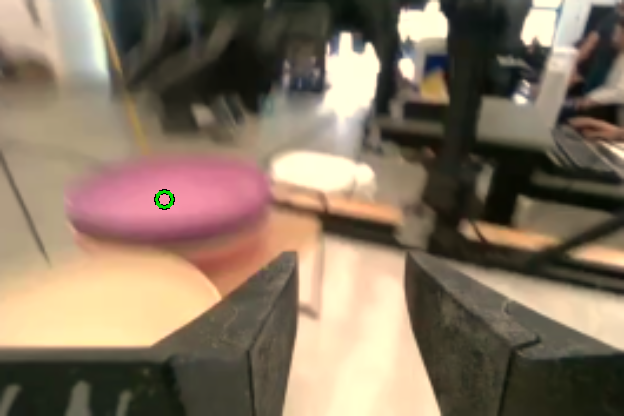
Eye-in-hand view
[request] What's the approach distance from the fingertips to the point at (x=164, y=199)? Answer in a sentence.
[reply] For the fingertips to be even with the point at (x=164, y=199), the arm must advance 27.0 cm.
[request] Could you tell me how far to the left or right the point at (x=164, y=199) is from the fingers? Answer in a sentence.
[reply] For the fingers to line up with the point at (x=164, y=199), the hand should shift 16.4 cm to the left.
